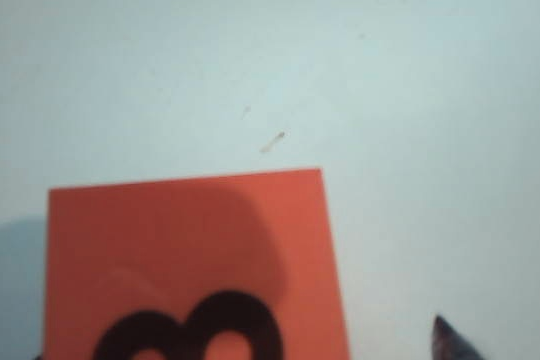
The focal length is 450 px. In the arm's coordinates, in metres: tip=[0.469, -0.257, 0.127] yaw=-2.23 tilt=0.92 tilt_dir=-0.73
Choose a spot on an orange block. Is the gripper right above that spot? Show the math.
Orange block: pixel (195, 284)
Spot straight below the gripper: (263, 335)
Offset right in the picture ≈ -0.013 m
Offset up in the picture ≈ 0.007 m
Picture right, in the arm's axes = (cos(yaw), sin(yaw)) = (cos(-2.23), sin(-2.23)) = (-0.612, -0.790)
Picture up, in the arm's axes = (-sin(yaw), cos(yaw)) = (0.790, -0.612)
Move = offset right × picture right + offset up × picture up = -0.013 × (-0.612, -0.790) + 0.007 × (0.790, -0.612) = (0.013, 0.006) m
Goal = tip + move = (0.469, -0.257) + (0.013, 0.006) = (0.482, -0.251) m
Length of the move = √(0.013² + 0.006²) = 0.014 m
Lined up (within 0.02 m)? 0.014 < 0.02, so yes
